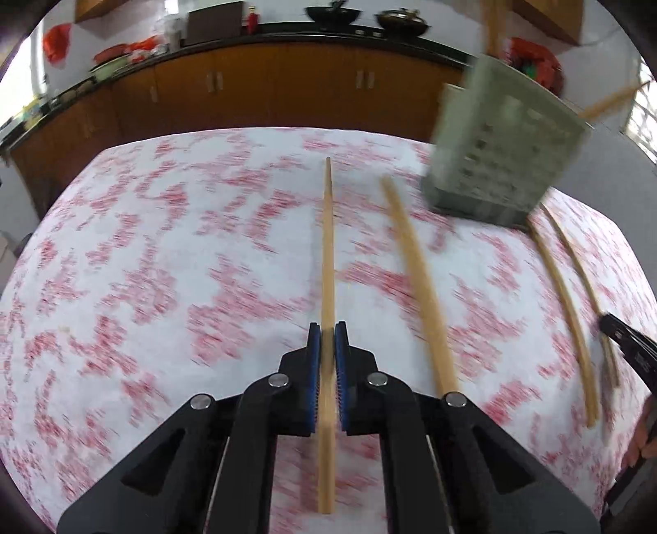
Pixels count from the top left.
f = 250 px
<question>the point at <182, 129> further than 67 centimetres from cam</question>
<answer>Yes</answer>
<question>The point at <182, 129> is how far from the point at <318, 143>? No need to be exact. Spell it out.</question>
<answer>One hundred thirty-eight centimetres</answer>
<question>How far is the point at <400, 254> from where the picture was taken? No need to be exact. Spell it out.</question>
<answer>Seventeen centimetres</answer>
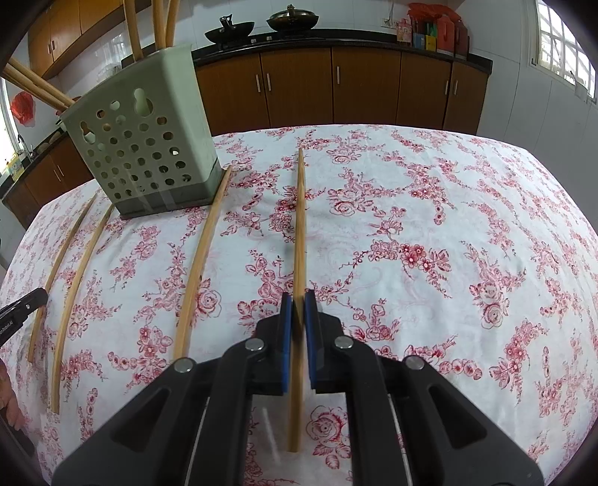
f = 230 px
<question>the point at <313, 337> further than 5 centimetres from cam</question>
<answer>Yes</answer>
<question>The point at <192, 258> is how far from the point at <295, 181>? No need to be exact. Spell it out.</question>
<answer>Eleven centimetres</answer>
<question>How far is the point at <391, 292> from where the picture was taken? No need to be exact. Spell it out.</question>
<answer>Thirteen centimetres</answer>
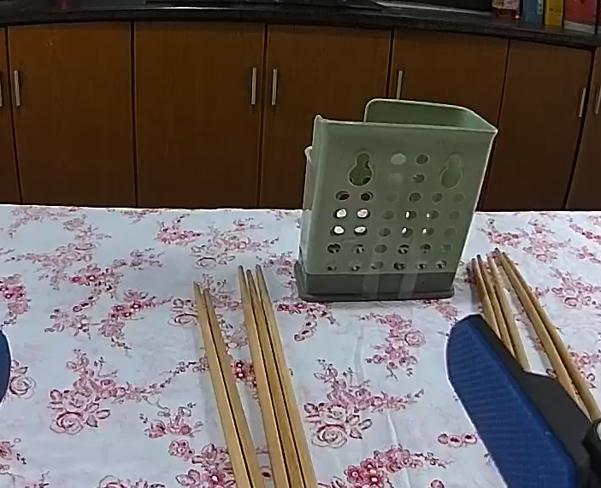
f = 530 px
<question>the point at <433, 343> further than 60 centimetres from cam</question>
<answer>No</answer>
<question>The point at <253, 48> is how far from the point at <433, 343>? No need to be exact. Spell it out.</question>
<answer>One hundred twenty-three centimetres</answer>
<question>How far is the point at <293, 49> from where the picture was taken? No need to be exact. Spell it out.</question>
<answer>One hundred forty-three centimetres</answer>
